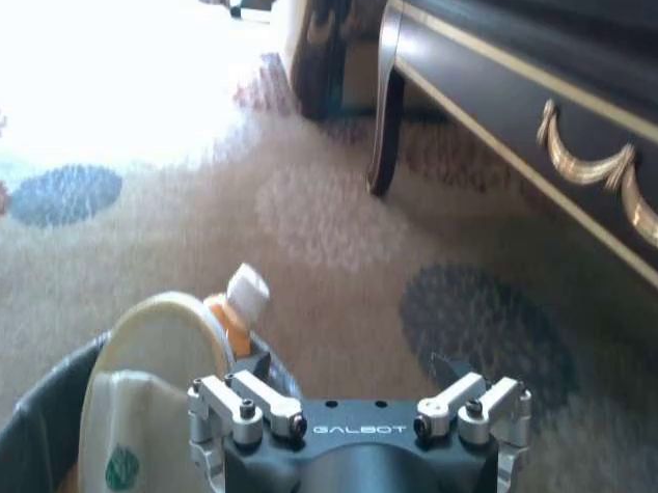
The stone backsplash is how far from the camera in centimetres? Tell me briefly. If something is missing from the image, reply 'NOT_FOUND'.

NOT_FOUND

Find a pale cap and give the pixel. If something is missing from the image, reply 'NOT_FOUND'.

<241, 302>

